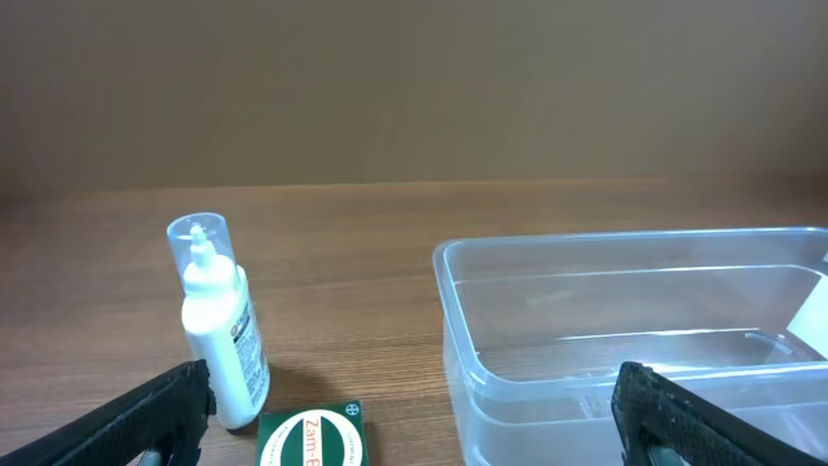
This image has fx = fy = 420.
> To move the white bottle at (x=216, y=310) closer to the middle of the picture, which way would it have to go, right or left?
Right
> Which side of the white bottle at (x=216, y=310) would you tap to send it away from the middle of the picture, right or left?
Right
